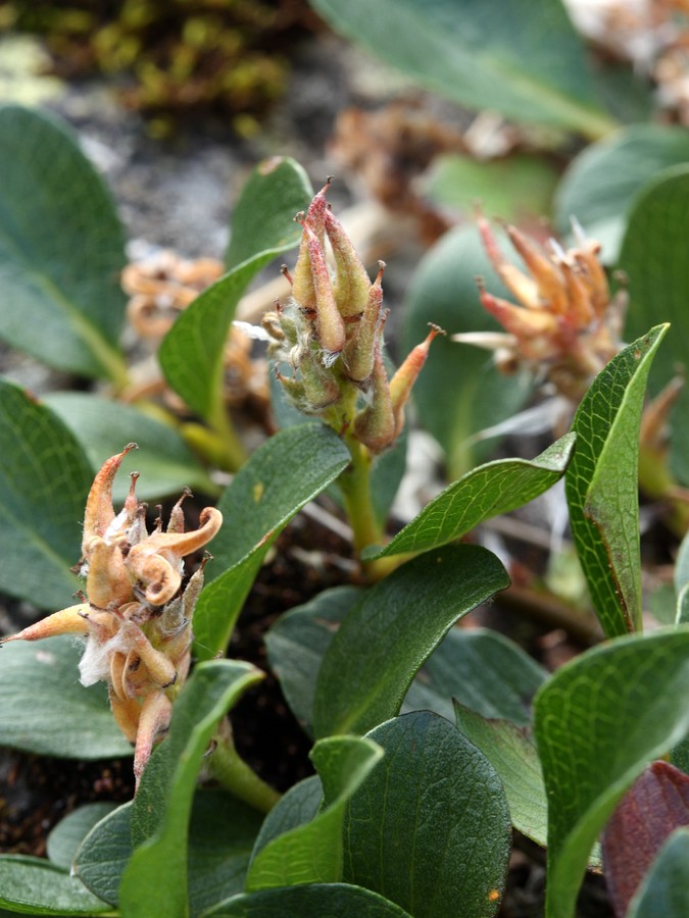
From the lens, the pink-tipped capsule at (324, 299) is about 64 mm away.
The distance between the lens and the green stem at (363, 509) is 79 mm.
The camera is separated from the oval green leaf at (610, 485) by 64 mm.
